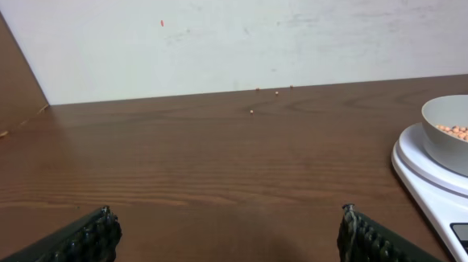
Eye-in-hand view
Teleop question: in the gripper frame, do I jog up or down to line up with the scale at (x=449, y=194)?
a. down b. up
a.
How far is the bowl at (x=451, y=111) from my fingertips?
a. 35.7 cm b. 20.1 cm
a.
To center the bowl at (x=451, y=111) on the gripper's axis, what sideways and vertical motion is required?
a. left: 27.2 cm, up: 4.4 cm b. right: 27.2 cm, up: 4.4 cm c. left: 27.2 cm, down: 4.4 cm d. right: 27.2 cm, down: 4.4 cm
d.
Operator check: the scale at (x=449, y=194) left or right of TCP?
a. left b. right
b.
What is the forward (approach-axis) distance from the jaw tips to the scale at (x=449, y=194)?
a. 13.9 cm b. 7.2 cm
a.
